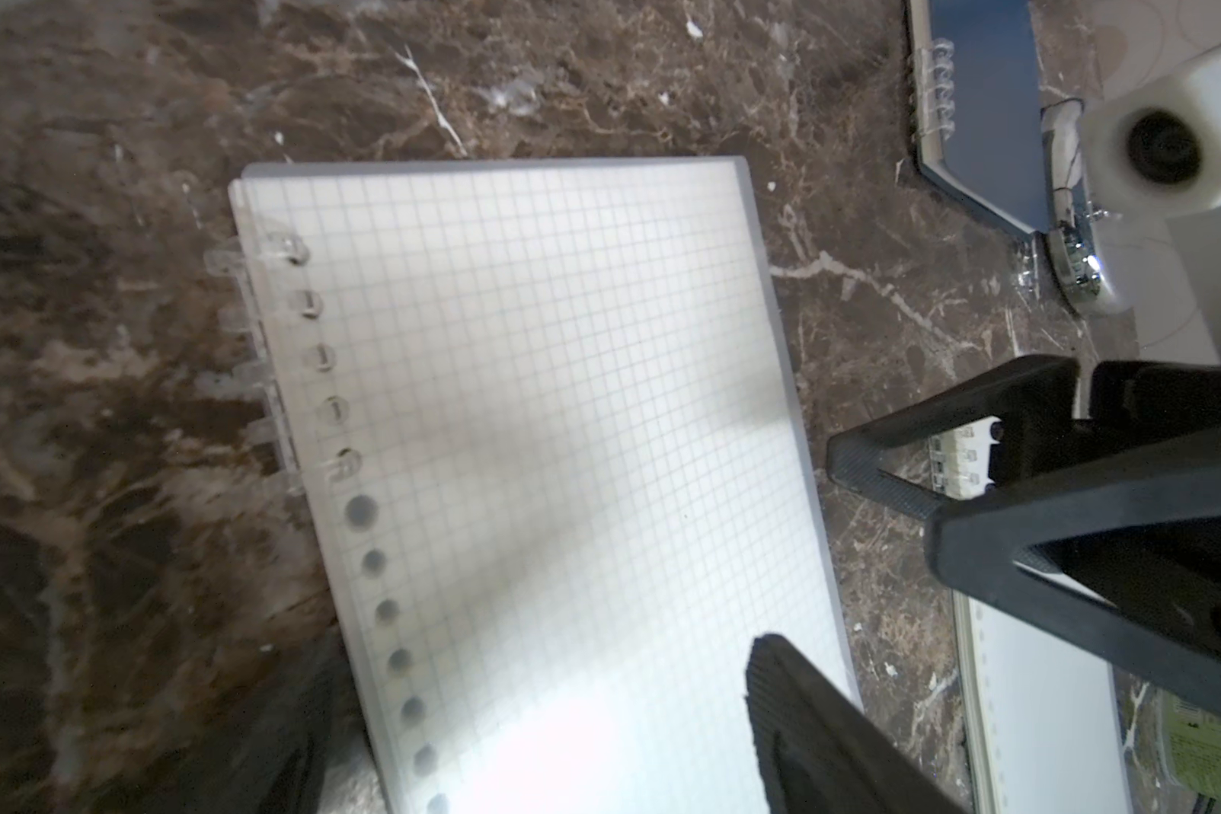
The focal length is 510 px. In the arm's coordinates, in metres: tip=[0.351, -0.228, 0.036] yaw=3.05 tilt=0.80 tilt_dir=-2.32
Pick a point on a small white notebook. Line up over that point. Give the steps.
Small white notebook: pixel (522, 348)
Spot straight below the gripper: (481, 624)
Gap right in the picture: about 0.010 m
Gap up in the picture: about 0.060 m
Picture right, in the arm's axes = (cos(yaw), sin(yaw)) = (cos(3.05), sin(3.05)) = (-0.996, 0.091)
Picture up, in the arm's axes = (-sin(yaw), cos(yaw)) = (-0.091, -0.996)
Move = gap right * picture right + gap up * picture up = 0.010 * (-0.996, 0.091) + 0.060 * (-0.091, -0.996) = (-0.015, -0.059) m
New position = tip + move = (0.351, -0.228) + (-0.015, -0.059) = (0.336, -0.287) m
Distance to move = sqrt((-0.015)^2 + (-0.059)^2) = 0.061 m
Lined up before moving (within 0.02 m)? 0.061 >= 0.02, so no
